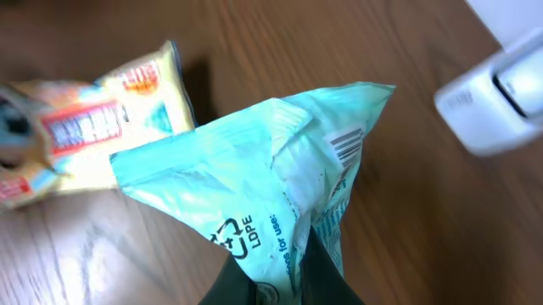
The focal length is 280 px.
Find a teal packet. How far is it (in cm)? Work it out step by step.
Position in the image: (249, 177)
Endpoints: (246, 109), (300, 260)
Size in the image = √((300 - 246)² + (260 - 109)²) = 160 px
True size ≈ 4.3 cm
Depth = focal length × true size / size in the image = 280 × 4.3 / 160 = 7.5 cm
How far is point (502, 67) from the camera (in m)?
0.290
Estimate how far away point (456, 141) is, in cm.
34.4
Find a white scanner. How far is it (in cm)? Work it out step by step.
Position in the image: (489, 104)
Endpoints: (485, 62), (529, 140)
Size in the image = √((529 - 485)² + (140 - 62)²) = 90 px
True size ≈ 9.5 cm
Depth = focal length × true size / size in the image = 280 × 9.5 / 90 = 29.6 cm
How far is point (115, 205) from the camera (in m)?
0.283
